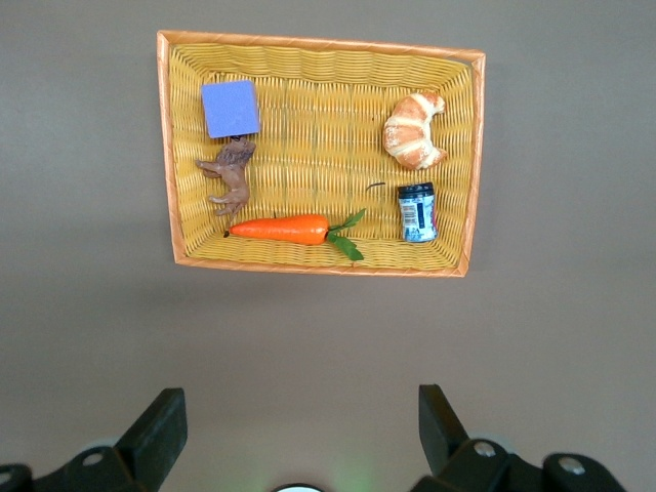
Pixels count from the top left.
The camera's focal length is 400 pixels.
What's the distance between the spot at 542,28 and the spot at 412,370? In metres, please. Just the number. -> 0.522
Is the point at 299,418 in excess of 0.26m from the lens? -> Yes.
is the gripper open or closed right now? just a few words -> it's open
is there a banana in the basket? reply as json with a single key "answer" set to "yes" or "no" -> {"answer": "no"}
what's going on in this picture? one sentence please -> a yellow wicker basket on a plain grey surface holds a blue block, a brown animal figure, a carrot, a croissant and a small blue container, with black gripper fingers at the bottom of the view.
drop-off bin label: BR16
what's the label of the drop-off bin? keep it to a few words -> BR16
